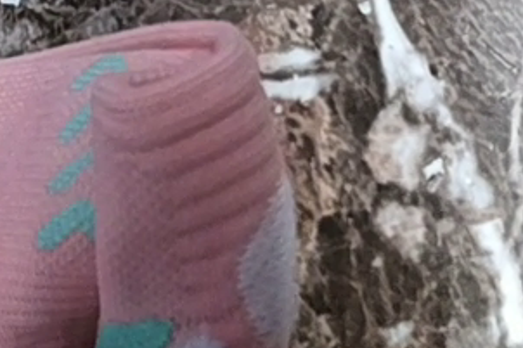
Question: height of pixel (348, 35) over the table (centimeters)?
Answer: Roughly 0.0cm

